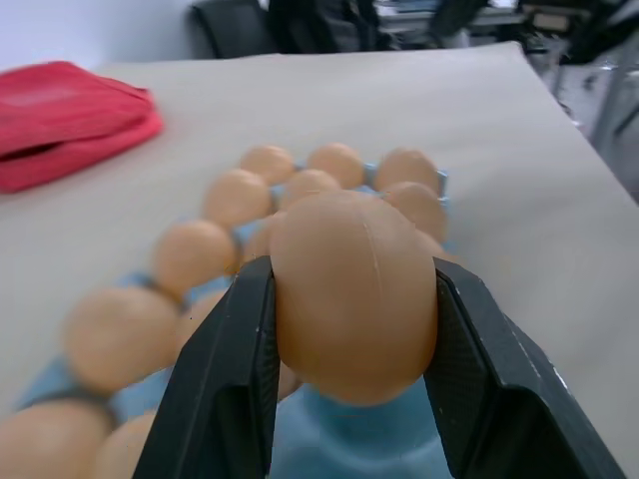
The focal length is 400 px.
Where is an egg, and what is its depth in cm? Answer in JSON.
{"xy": [355, 301], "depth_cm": 7.5}
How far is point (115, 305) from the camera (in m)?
0.146
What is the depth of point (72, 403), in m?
0.124
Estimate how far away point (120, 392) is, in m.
0.131
